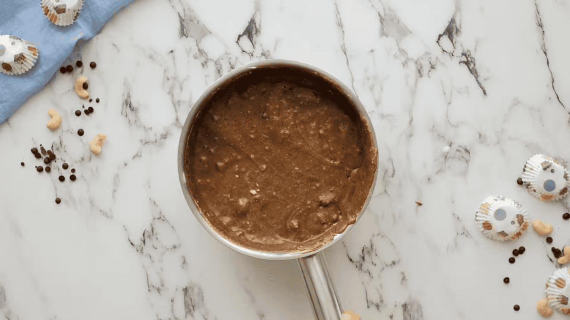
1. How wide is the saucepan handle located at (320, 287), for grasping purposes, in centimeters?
2.4 cm
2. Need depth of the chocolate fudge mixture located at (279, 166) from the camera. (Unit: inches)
24.0 in
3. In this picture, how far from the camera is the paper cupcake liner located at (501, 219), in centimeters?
64.8 cm
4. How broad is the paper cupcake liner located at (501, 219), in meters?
0.057 m
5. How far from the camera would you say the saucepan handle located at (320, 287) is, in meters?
0.599 m
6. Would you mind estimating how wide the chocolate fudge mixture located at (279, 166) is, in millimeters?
185 mm
